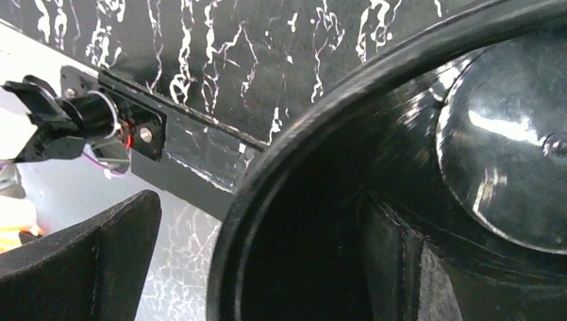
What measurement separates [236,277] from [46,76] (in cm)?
60.5

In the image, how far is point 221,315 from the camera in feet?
0.460

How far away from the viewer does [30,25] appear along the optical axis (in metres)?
0.585

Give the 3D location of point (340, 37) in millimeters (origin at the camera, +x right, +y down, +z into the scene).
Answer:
(50, -110, 362)

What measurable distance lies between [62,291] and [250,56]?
0.366 meters

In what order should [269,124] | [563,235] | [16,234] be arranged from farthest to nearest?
[16,234] → [269,124] → [563,235]

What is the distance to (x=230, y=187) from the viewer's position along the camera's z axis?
0.490m

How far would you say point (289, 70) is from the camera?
39.9 cm

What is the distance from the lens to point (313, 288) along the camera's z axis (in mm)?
180

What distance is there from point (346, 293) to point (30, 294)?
0.511ft

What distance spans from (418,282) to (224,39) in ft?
1.267

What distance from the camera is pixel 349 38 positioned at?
35.8 cm

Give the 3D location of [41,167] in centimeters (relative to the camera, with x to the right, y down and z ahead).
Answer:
(-42.8, 1.2, 71.3)

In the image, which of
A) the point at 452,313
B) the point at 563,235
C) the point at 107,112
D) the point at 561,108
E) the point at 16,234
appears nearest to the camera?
the point at 452,313

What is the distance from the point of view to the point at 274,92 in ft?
1.364

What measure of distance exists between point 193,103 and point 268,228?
36.8cm

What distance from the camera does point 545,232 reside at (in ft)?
1.092

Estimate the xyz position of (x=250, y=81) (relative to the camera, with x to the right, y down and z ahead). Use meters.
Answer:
(-0.034, -0.082, 0.426)

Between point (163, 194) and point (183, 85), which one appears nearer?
point (183, 85)

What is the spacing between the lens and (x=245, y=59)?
420mm

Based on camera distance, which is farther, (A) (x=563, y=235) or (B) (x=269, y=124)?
(B) (x=269, y=124)

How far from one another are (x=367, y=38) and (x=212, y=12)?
0.551ft

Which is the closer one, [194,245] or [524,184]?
[524,184]
